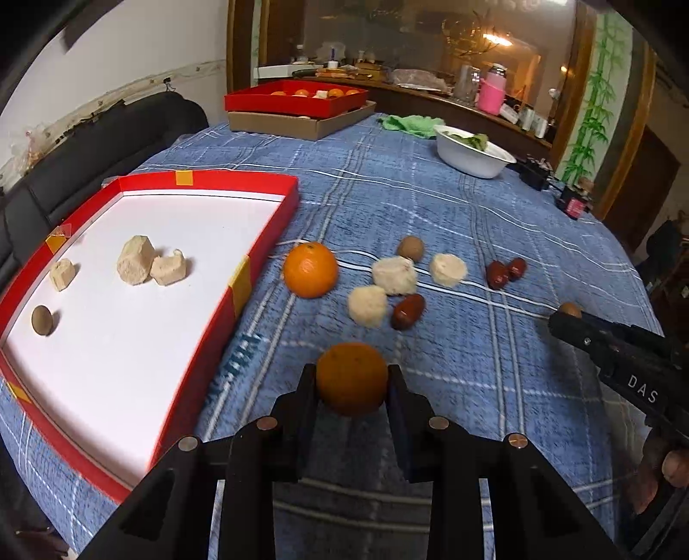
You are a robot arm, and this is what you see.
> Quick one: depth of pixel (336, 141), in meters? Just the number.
0.374
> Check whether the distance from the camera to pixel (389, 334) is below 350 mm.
yes
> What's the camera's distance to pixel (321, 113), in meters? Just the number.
0.364
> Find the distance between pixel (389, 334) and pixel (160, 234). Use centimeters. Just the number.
21.0
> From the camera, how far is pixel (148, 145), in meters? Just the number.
0.751
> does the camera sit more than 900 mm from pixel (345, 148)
no
